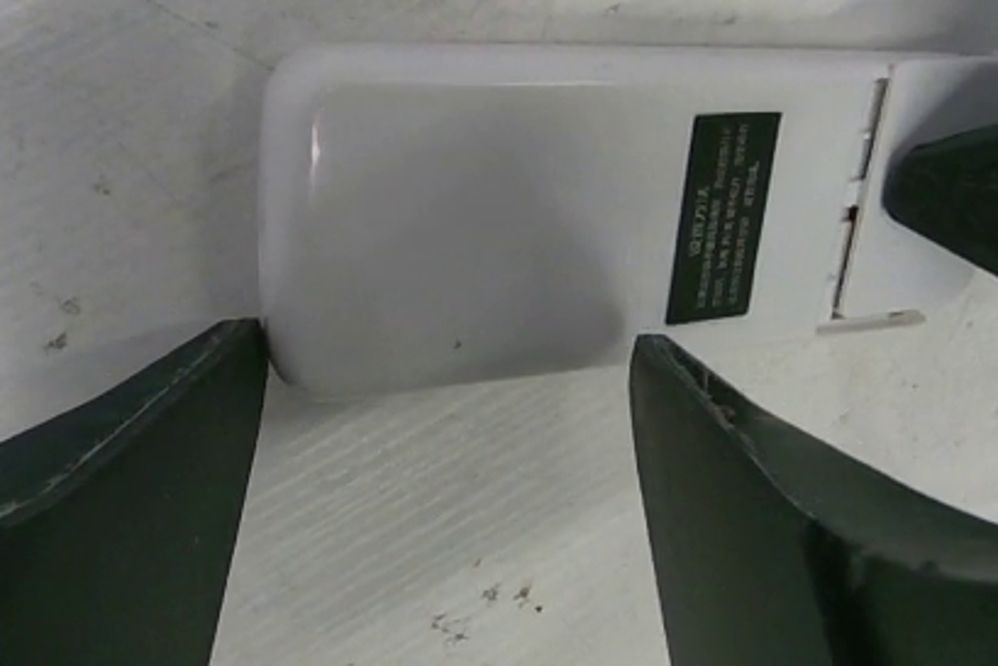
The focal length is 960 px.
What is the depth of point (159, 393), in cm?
11.1
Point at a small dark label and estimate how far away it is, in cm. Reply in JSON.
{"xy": [728, 157], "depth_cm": 15.5}
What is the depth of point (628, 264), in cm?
15.5
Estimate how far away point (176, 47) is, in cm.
13.6
